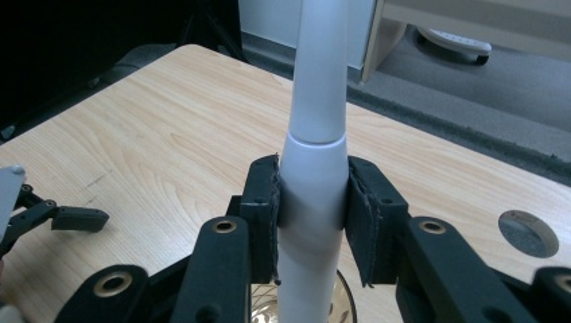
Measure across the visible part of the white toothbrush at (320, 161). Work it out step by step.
Actual size: about 2.0 cm
Endpoints: (280, 160), (348, 162)
Size in the image = sqrt((348 - 280)^2 + (162 - 160)^2) = 68 px
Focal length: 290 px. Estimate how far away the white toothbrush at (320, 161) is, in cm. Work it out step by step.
Depth = focal length * actual size / size in the image = 290 * 2.0 / 68 = 8.5 cm
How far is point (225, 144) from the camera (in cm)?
35.7
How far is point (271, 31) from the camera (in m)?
1.53
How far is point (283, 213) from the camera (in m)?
0.09
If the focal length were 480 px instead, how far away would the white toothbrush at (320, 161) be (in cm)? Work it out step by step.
Depth = focal length * actual size / size in the image = 480 * 2.0 / 68 = 14.1 cm
